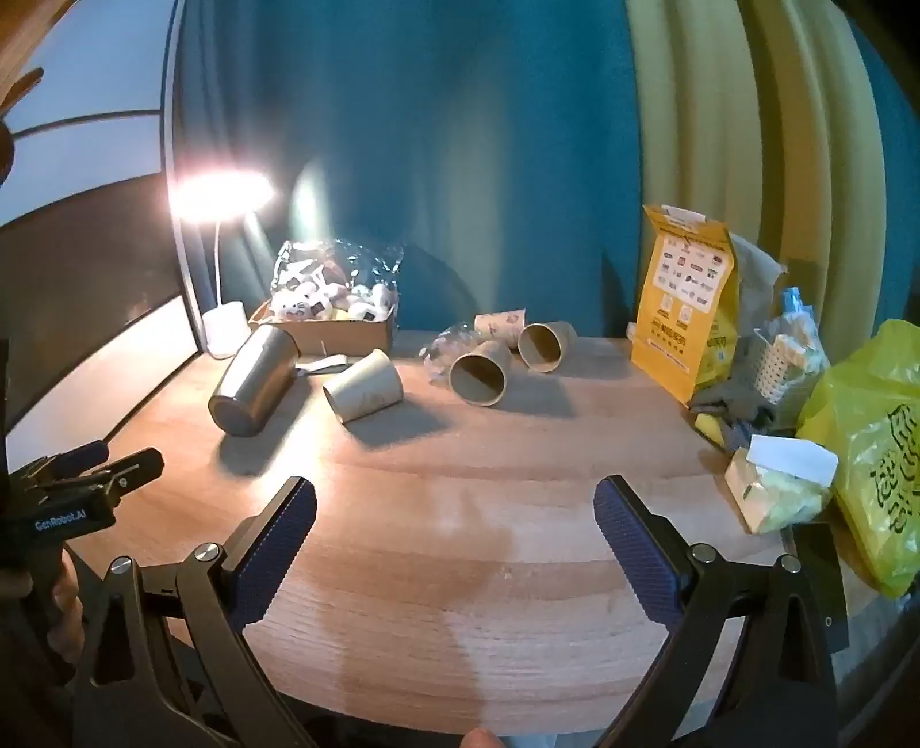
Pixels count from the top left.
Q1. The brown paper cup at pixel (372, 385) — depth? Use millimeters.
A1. ~415 mm.

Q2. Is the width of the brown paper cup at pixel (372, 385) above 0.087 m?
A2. No.

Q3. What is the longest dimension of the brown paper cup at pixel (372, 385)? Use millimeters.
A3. ~91 mm.

